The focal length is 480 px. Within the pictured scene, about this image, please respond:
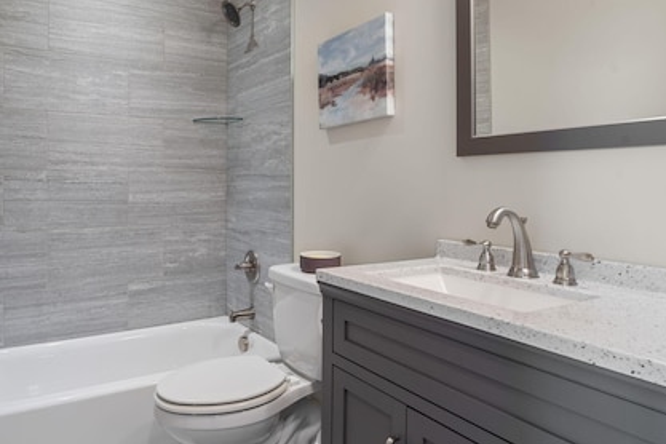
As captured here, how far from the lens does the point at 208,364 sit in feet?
5.92

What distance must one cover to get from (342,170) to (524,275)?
918 millimetres

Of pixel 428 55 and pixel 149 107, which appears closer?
pixel 428 55

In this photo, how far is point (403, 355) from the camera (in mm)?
1105

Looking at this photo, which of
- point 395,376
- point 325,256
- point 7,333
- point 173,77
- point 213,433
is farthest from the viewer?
point 173,77

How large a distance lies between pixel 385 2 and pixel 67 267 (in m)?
1.99

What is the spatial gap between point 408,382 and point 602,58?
0.91 m

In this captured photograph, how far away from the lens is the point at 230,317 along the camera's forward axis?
2570 mm

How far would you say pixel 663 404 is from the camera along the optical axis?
0.70 metres

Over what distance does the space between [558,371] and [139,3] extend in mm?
2655

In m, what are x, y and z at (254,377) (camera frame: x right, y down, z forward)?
(-0.29, 0.56, 1.72)

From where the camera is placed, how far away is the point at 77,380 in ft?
7.63

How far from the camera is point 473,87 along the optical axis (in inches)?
59.0

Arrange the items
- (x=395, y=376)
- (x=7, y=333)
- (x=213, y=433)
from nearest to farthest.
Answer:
(x=395, y=376) → (x=213, y=433) → (x=7, y=333)

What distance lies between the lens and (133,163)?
2.55 m

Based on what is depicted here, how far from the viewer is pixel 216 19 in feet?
9.26

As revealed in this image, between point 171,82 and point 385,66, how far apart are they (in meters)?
1.45

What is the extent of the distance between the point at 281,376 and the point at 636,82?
53.0 inches

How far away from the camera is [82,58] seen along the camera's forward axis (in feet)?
7.75

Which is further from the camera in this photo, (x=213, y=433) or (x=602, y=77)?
(x=213, y=433)

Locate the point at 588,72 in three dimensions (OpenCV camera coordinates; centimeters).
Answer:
(62, -37, 128)

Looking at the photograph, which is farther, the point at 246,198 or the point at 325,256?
the point at 246,198

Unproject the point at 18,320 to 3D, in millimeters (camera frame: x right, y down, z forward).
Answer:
(-1587, 498, 2246)
